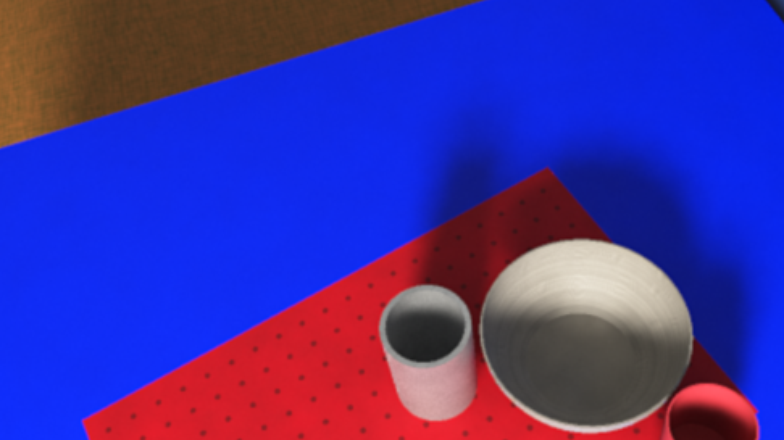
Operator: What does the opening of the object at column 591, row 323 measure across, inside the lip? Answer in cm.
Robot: 16.6
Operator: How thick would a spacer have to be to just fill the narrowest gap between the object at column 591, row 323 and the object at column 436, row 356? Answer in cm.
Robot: 0.6
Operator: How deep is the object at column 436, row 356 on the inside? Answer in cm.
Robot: 10.5
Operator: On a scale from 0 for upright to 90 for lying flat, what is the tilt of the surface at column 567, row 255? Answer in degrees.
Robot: 16
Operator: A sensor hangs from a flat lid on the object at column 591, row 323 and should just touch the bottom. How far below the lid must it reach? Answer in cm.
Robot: 6.5
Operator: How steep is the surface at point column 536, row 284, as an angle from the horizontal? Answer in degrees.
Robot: 59
